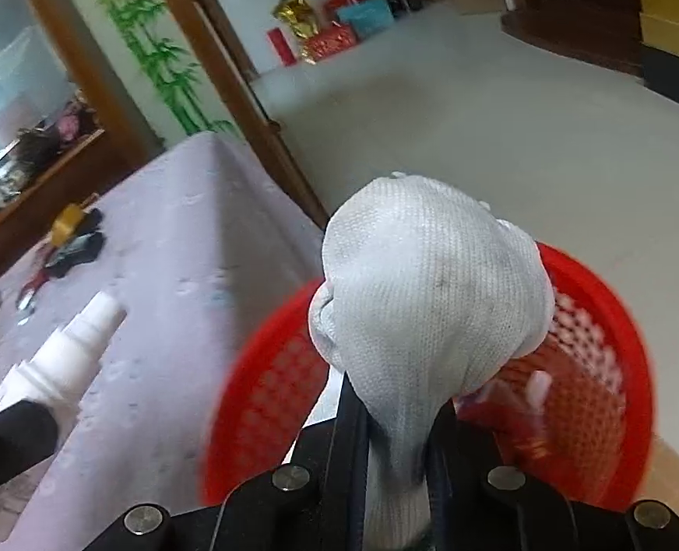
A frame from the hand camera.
In this picture, how far from the camera is the spot at [550, 540]?
[a] 9.9 centimeters
[b] 3.5 centimeters
[c] 16.7 centimeters
[d] 5.9 centimeters
Answer: [d]
distance camera the spot at [439, 324]
[a] 4.7 centimeters
[b] 9.6 centimeters
Answer: [b]
Farther one, the crumpled white knit glove at [434, 299] or the spot at [659, 115]?
[a] the spot at [659, 115]
[b] the crumpled white knit glove at [434, 299]
Answer: [a]
Give me the range from the camera to the spot at [416, 147].
[a] 753.4 centimeters
[b] 201.9 centimeters
[c] 1455.4 centimeters
[d] 390.0 centimeters
Answer: [b]
